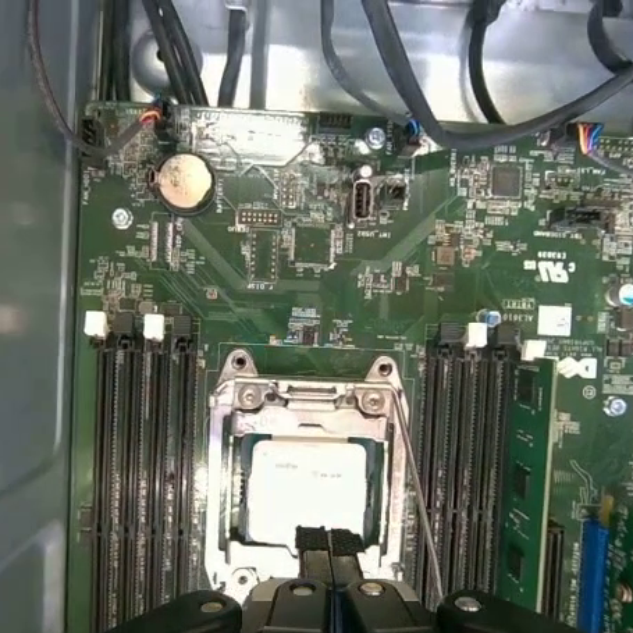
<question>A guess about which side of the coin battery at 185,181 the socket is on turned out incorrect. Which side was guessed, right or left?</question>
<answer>left</answer>
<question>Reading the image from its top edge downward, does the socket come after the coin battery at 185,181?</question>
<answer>yes</answer>
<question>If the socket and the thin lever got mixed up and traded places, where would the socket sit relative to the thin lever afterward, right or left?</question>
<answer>right</answer>
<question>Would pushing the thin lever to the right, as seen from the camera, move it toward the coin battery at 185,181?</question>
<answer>no</answer>
